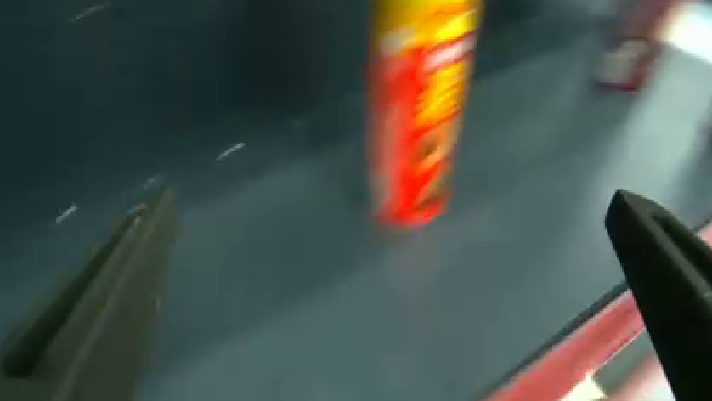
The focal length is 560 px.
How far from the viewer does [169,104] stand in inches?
17.39

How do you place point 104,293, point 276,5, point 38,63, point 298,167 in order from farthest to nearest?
1. point 298,167
2. point 276,5
3. point 38,63
4. point 104,293

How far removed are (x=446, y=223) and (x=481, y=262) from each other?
0.052 m

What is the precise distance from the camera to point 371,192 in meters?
0.513

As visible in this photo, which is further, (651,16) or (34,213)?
(651,16)

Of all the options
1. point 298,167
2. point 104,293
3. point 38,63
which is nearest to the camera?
point 104,293

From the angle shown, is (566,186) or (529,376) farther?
(566,186)

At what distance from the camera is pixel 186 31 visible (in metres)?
0.421

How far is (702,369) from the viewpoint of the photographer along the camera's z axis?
9.3cm

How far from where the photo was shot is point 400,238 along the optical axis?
0.470 metres

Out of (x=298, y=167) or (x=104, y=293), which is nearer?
(x=104, y=293)

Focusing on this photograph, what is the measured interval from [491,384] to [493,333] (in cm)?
4.2

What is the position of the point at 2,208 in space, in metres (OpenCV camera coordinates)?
(-0.256, 0.006, 0.402)

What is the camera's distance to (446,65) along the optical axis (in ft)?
1.268

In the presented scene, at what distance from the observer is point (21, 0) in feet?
1.136

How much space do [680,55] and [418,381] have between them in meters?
0.592

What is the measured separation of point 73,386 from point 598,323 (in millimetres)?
404

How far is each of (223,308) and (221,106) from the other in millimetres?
170

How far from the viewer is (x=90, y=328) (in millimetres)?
84

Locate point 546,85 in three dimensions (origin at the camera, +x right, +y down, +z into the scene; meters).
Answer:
(0.224, -0.134, 0.663)

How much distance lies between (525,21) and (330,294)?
43.9cm

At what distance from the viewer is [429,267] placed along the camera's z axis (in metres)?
0.445

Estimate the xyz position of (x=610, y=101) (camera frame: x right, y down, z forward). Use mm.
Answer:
(289, -112, 639)
